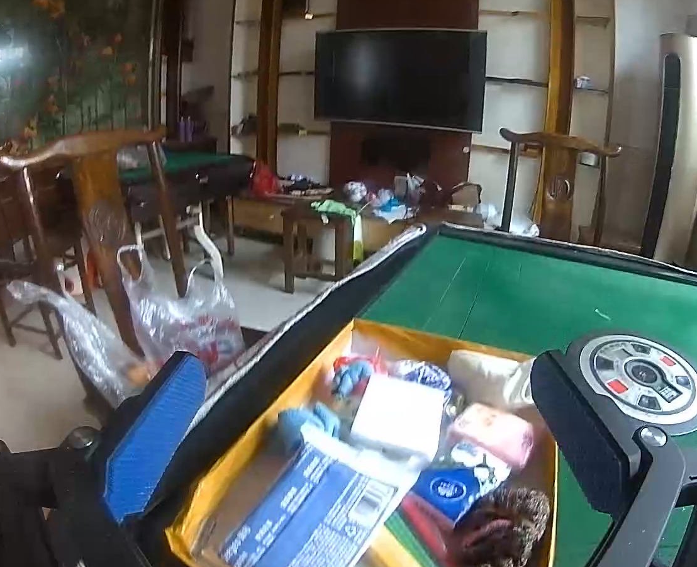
Q1. So how far away from us is the spot at pixel (384, 449) in this picture? Report lengths in m. Leave out the unit.
A1. 0.28

Q2. How far away does the spot at pixel (326, 77) sit from the point where this was shot? Report lengths in m. Leave out the unit.
A2. 2.45

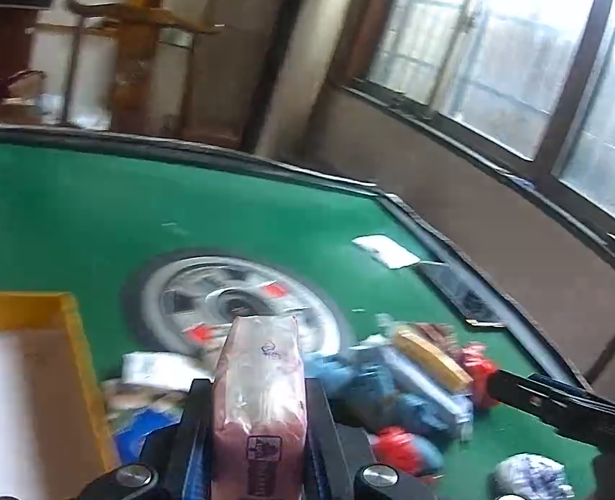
Q3. So how far away from us is the spot at pixel (342, 270) in this picture? Report lengths in m. Leave out the unit.
A3. 0.63

Q4. How far away does the spot at pixel (473, 452) sit from the point where this was shot? Report lengths in m. Leave out the unit.
A4. 0.38

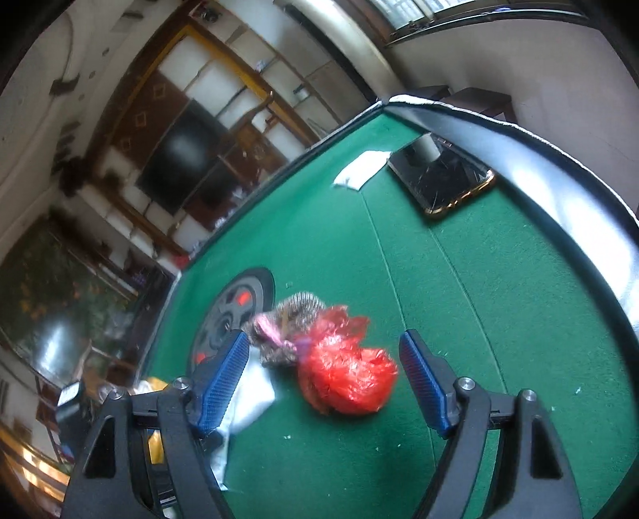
Q5. So how far away from us is the spot at pixel (122, 257) in this picture? Report lengths in m. Leave out the unit.
A5. 2.75

Q6. How far away does the spot at pixel (399, 248) sit from the point where this was shot? Report lengths in m. Leave out the unit.
A6. 0.22

